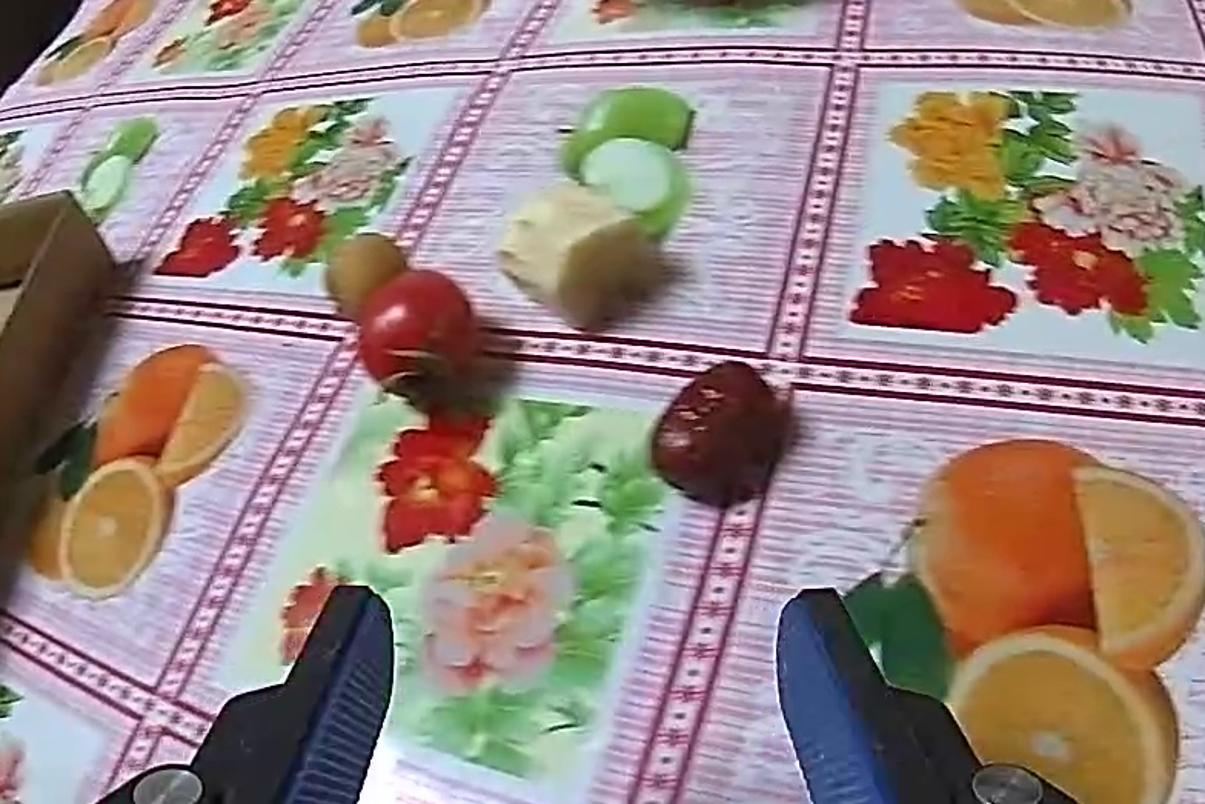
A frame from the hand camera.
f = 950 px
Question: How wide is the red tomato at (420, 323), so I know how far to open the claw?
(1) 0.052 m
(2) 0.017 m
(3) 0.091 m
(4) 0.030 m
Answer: (4) 0.030 m

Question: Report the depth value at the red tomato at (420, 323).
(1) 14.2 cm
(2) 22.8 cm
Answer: (2) 22.8 cm

